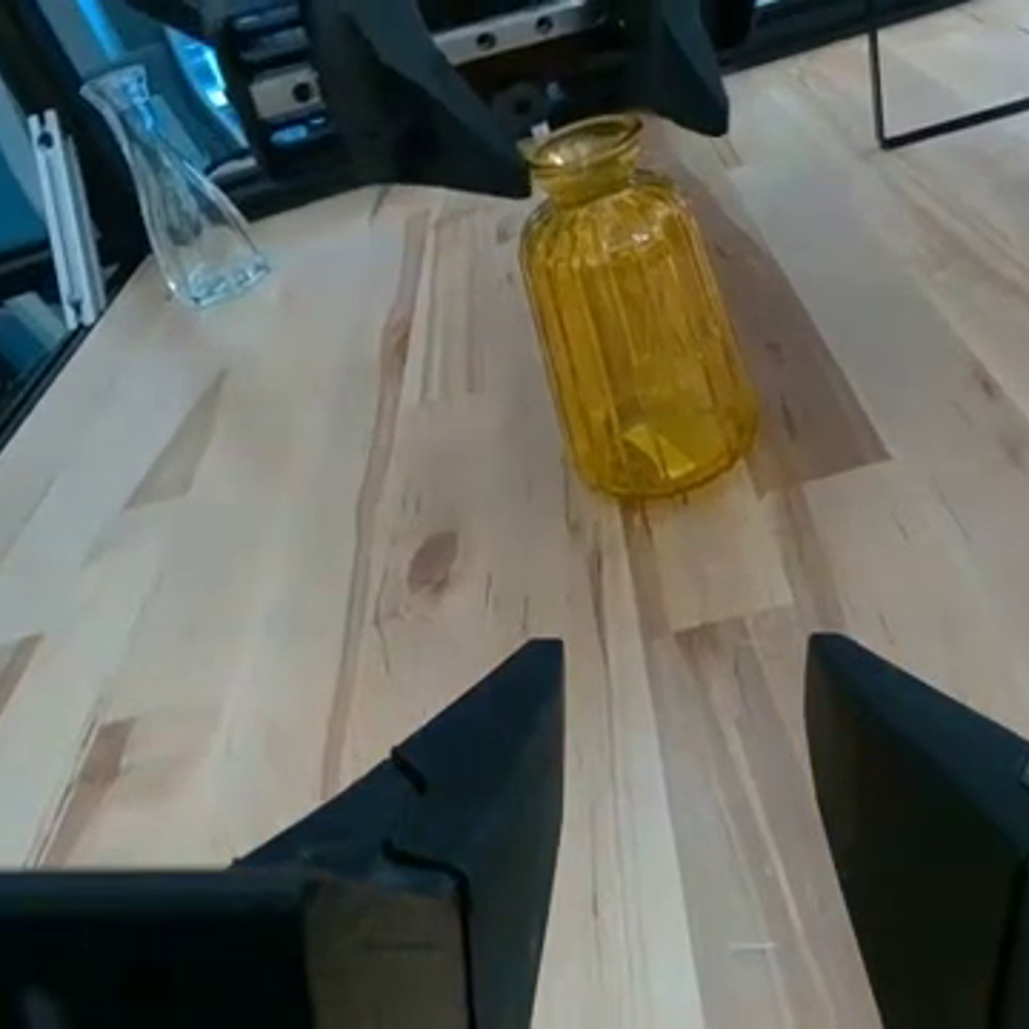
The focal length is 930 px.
> Estimate the physical length of the yellow vase from the picture. (Unit: cm)
11.4
> The yellow vase: how wide, in cm?
5.6
